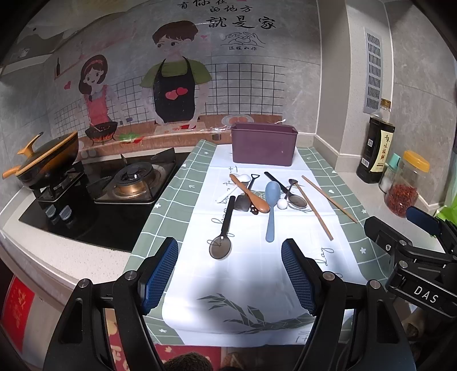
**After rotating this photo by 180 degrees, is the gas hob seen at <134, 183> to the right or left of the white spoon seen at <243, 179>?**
right

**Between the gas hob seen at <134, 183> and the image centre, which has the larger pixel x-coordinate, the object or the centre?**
the centre

